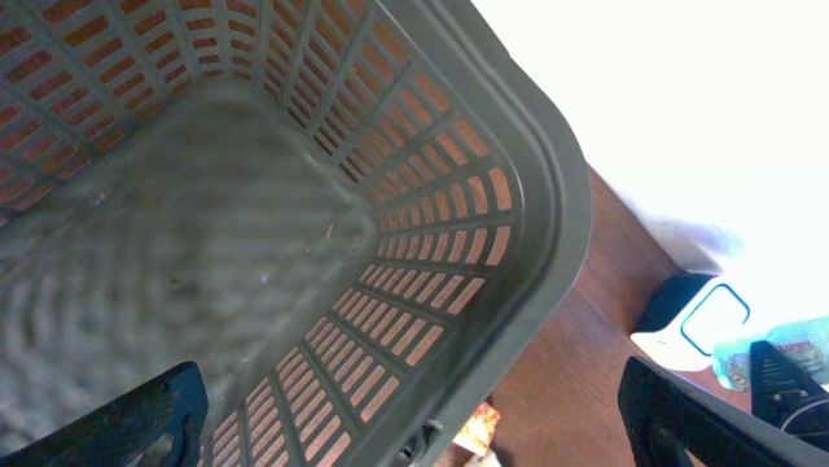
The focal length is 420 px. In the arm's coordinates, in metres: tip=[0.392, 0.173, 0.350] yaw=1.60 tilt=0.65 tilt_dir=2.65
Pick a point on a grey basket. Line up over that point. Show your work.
Grey basket: pixel (312, 228)
Going straight down, the gripper lands at: (293, 300)
Offset right in the picture ≈ 0.016 m
Offset up in the picture ≈ 0.070 m
Picture right, in the arm's axes = (cos(yaw), sin(yaw)) = (cos(1.60), sin(1.60)) = (-0.029, 1.000)
Picture up, in the arm's axes = (-sin(yaw), cos(yaw)) = (-1.000, -0.029)
Move = offset right × picture right + offset up × picture up = 0.016 × (-0.029, 1.000) + 0.070 × (-1.000, -0.029) = (-0.070, 0.014) m
Target = tip + move = (0.392, 0.173) + (-0.070, 0.014) = (0.322, 0.187) m
Distance to move = √((-0.070)² + 0.014²) = 0.071 m
Lined up before moving (within 0.02 m)? 0.071 ≥ 0.02, so no
